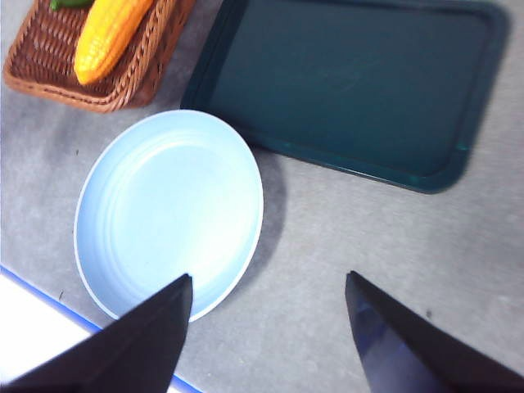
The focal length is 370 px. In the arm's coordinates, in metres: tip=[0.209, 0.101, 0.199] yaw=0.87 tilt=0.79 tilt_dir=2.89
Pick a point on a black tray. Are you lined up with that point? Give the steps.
Black tray: pixel (372, 89)
Going straight down, the gripper lands at: (361, 304)
Error right in the picture ≈ 0.023 m
Error up in the picture ≈ 0.174 m
Picture right, in the arm's axes = (cos(yaw), sin(yaw)) = (cos(0.87), sin(0.87)) = (0.645, 0.764)
Picture up, in the arm's axes = (-sin(yaw), cos(yaw)) = (-0.764, 0.645)
Move = error right × picture right + error up × picture up = 0.023 × (0.645, 0.764) + 0.174 × (-0.764, 0.645) = (-0.118, 0.130) m
Goal = tip + move = (0.209, 0.101) + (-0.118, 0.130) = (0.091, 0.231) m
Length of the move = √((-0.118)² + 0.130²) = 0.176 m
Lined up (within 0.02 m)? 0.176 ≥ 0.02, so no
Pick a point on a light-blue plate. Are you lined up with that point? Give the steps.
Light-blue plate: pixel (172, 201)
Going straight down, the gripper lands at: (361, 304)
Error right in the picture ≈ -0.173 m
Error up in the picture ≈ 0.098 m
Picture right, in the arm's axes = (cos(yaw), sin(yaw)) = (cos(0.87), sin(0.87)) = (0.645, 0.764)
Picture up, in the arm's axes = (-sin(yaw), cos(yaw)) = (-0.764, 0.645)
Move = error right × picture right + error up × picture up = -0.173 × (0.645, 0.764) + 0.098 × (-0.764, 0.645) = (-0.186, -0.069) m
Goal = tip + move = (0.209, 0.101) + (-0.186, -0.069) = (0.023, 0.032) m
Length of the move = √((-0.186)² + (-0.069)²) = 0.198 m
Lined up (within 0.02 m)? 0.198 ≥ 0.02, so no
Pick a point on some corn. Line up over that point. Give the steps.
Corn: pixel (113, 20)
Going straight down, the gripper lands at: (361, 304)
Error right in the picture ≈ -0.221 m
Error up in the picture ≈ 0.281 m
Picture right, in the arm's axes = (cos(yaw), sin(yaw)) = (cos(0.87), sin(0.87)) = (0.645, 0.764)
Picture up, in the arm's axes = (-sin(yaw), cos(yaw)) = (-0.764, 0.645)
Move = error right × picture right + error up × picture up = -0.221 × (0.645, 0.764) + 0.281 × (-0.764, 0.645) = (-0.357, 0.012) m
Goal = tip + move = (0.209, 0.101) + (-0.357, 0.012) = (-0.148, 0.113) m
Length of the move = √((-0.357)² + 0.012²) = 0.357 m
Lined up already (within 0.02 m)? 0.357 ≥ 0.02, so no
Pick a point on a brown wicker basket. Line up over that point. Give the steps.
Brown wicker basket: pixel (38, 63)
Going straight down, the gripper lands at: (361, 304)
Error right in the picture ≈ -0.337 m
Error up in the picture ≈ 0.266 m
Picture right, in the arm's axes = (cos(yaw), sin(yaw)) = (cos(0.87), sin(0.87)) = (0.645, 0.764)
Picture up, in the arm's axes = (-sin(yaw), cos(yaw)) = (-0.764, 0.645)
Move = error right × picture right + error up × picture up = -0.337 × (0.645, 0.764) + 0.266 × (-0.764, 0.645) = (-0.421, -0.086) m
Goal = tip + move = (0.209, 0.101) + (-0.421, -0.086) = (-0.212, 0.015) m
Length of the move = √((-0.421)² + (-0.086)²) = 0.430 m
Lined up already (within 0.02 m)? 0.430 ≥ 0.02, so no
